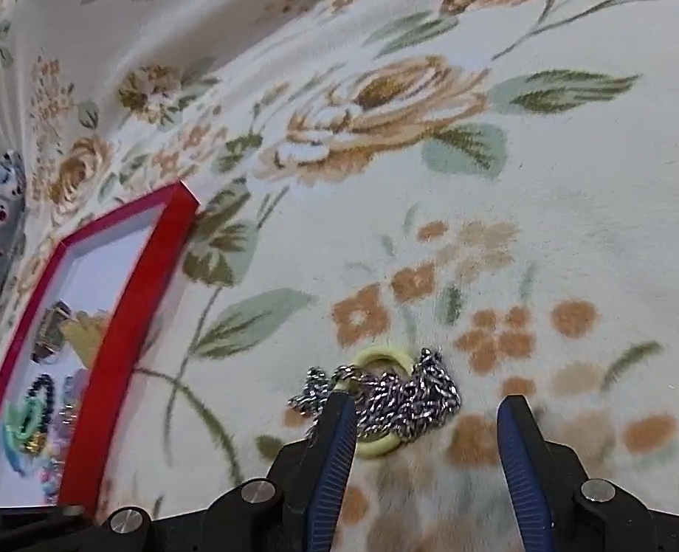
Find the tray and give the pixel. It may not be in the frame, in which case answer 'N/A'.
column 133, row 314
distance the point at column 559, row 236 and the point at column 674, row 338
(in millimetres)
About 56 millimetres.
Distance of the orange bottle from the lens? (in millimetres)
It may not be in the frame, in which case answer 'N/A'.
N/A
